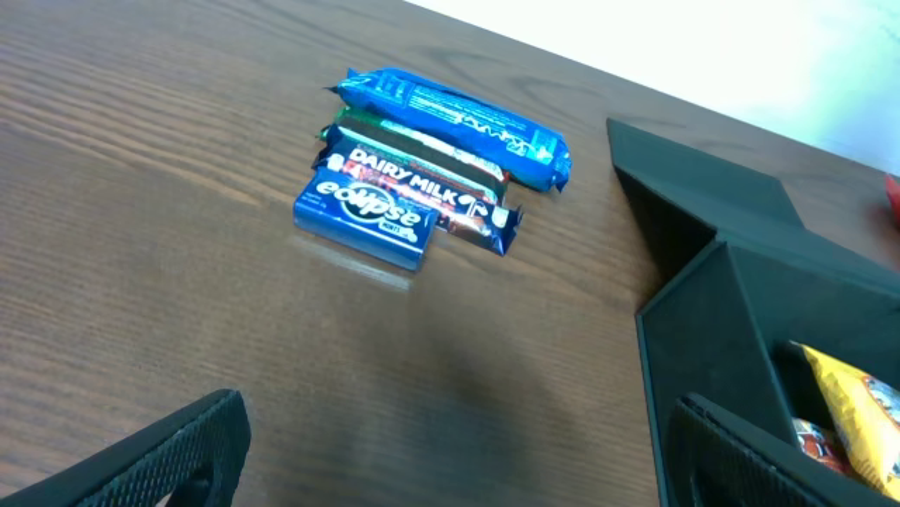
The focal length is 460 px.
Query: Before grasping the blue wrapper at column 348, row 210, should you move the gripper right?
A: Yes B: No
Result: B
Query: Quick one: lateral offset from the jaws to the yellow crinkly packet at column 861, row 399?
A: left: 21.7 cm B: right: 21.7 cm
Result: B
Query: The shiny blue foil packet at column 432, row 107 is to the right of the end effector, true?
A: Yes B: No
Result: B
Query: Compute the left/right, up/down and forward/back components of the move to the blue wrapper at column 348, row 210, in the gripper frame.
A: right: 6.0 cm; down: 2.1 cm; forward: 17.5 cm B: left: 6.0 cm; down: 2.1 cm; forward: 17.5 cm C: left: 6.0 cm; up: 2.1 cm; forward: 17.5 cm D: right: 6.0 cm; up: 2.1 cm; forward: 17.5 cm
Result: B
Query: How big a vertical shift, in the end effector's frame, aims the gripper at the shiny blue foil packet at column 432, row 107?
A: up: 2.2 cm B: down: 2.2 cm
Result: A
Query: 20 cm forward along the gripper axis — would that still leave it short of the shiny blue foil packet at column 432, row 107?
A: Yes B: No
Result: A
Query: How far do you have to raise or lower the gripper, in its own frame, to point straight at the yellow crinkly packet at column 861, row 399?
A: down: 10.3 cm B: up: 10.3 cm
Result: A
